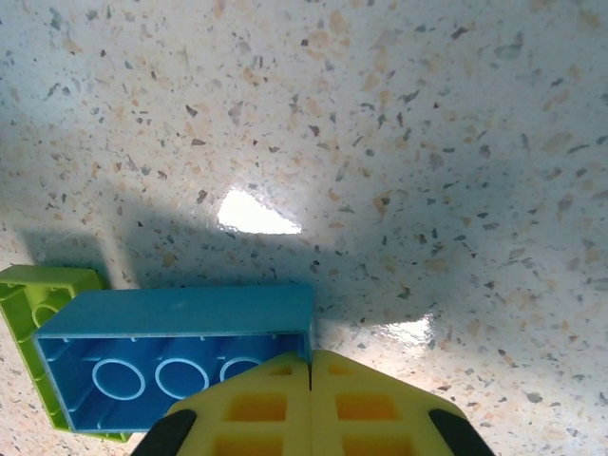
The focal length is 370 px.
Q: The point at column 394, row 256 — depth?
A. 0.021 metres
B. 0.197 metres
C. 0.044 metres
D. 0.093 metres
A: D.
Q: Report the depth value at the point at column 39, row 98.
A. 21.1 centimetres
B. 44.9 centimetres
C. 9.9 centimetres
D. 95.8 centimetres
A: C.
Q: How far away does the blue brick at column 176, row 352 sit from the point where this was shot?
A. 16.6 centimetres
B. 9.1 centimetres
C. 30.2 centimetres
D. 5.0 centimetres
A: B.
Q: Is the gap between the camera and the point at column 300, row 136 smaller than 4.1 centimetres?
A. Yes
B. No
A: B.
